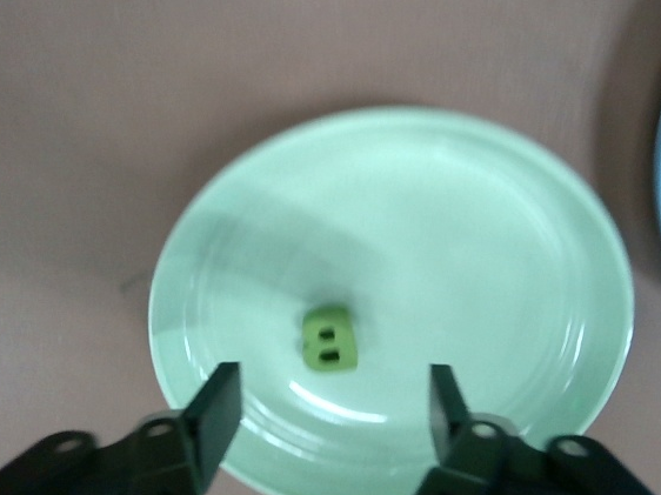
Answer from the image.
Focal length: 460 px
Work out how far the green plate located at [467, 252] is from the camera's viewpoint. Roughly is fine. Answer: 195 millimetres
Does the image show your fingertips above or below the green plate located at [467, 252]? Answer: below
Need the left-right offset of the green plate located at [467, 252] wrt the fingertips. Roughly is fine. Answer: 55 millimetres right
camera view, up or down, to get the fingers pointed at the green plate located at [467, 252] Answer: up
